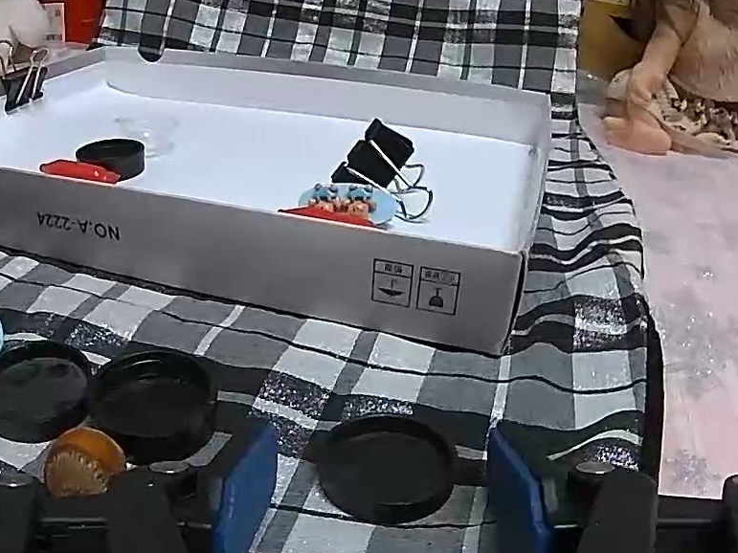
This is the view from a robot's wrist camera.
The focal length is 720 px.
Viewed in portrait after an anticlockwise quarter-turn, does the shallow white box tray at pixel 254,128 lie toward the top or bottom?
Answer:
bottom
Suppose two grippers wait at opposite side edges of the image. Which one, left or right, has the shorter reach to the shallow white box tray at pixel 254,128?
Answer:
left
